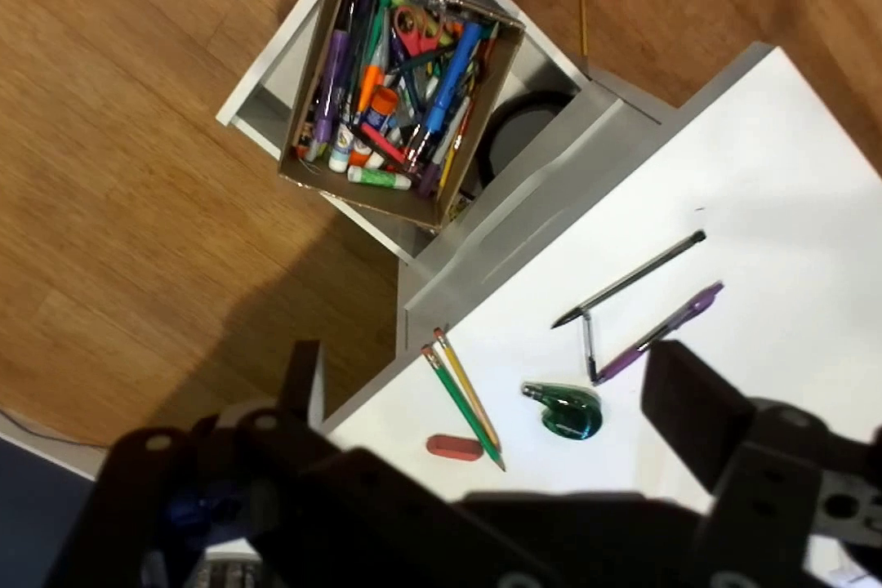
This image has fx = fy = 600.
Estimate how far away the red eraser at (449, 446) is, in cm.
62.1
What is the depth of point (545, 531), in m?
0.088
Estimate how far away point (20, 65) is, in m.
1.171
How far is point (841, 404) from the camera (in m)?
0.573
